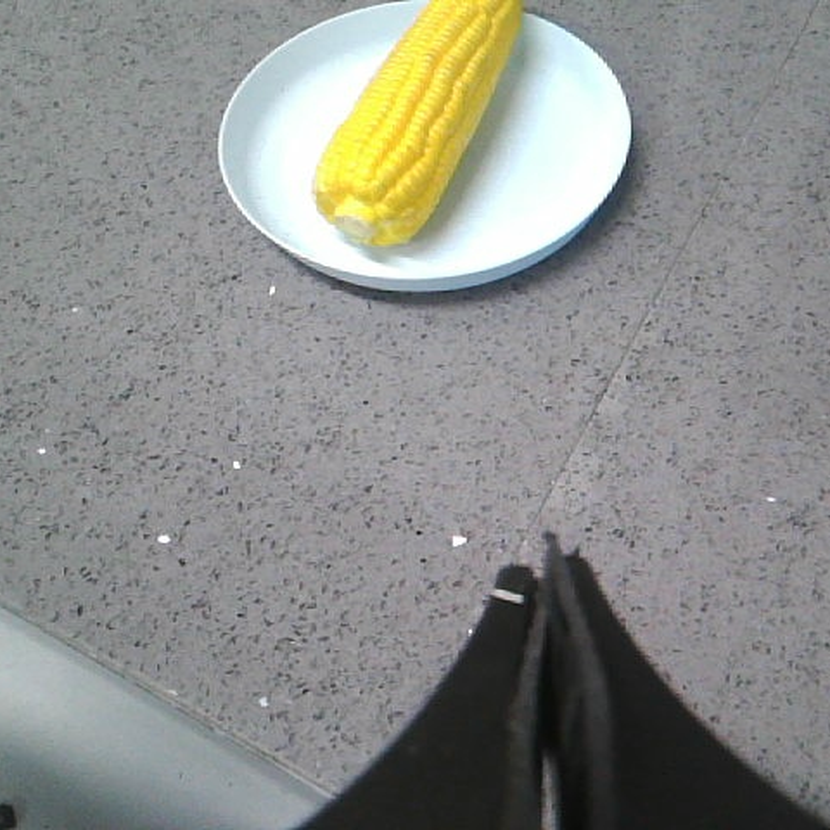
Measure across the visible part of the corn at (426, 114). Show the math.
Real size ≈ 4.8 cm
Opposite edges: (368, 85), (471, 138)
Apparent size = √((471 - 368)² + (138 - 85)²) = 116 px
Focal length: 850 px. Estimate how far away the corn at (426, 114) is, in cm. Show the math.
Distance = focal length · real size / apparent size = 850 · 4.8 / 116 = 35.2 cm
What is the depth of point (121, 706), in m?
0.270
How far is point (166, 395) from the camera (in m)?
0.333
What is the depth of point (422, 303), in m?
0.358
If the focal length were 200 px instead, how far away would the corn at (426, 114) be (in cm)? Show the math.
Distance = focal length · real size / apparent size = 200 · 4.8 / 116 = 8.3 cm
